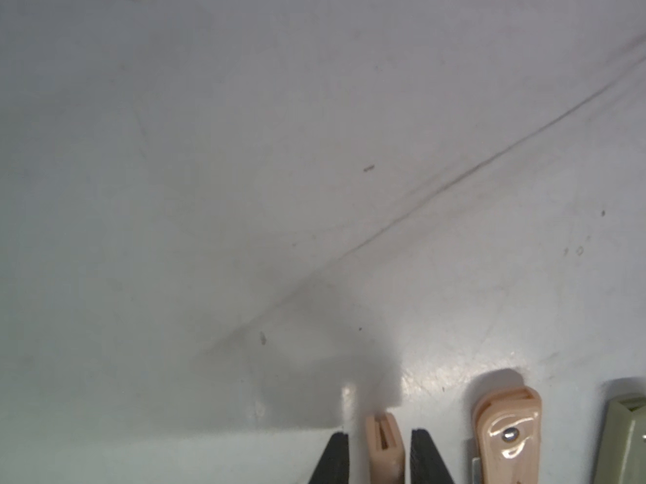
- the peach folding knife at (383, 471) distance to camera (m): 0.080
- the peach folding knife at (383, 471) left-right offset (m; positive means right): 0.004
